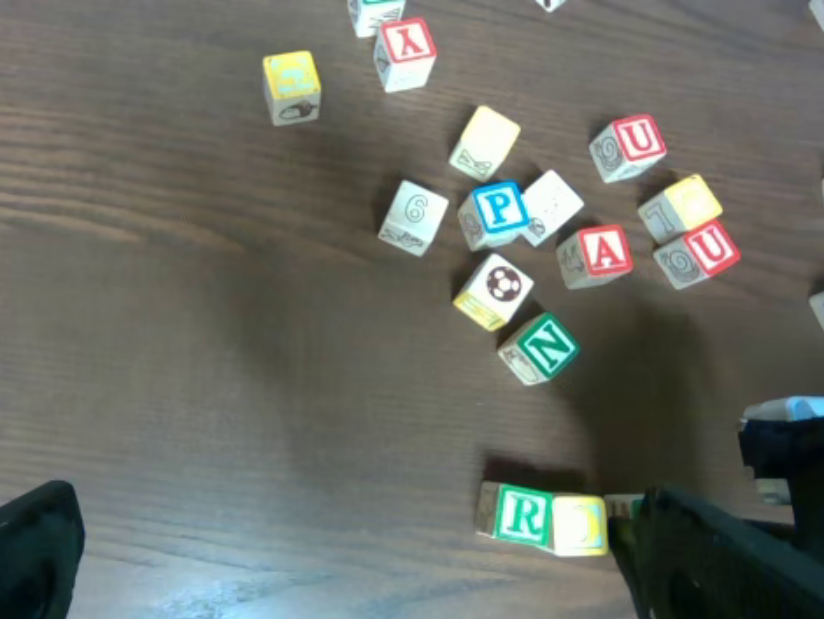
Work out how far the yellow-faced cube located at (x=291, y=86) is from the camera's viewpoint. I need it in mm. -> Roughly 340 mm from the viewpoint.
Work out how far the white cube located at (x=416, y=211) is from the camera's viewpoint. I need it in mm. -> Roughly 331 mm from the viewpoint.
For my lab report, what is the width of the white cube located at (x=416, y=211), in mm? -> Somewhere near 30 mm.
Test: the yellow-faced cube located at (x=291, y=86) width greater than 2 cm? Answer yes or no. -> yes
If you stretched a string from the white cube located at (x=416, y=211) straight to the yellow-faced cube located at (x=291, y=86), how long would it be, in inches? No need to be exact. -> 4 in
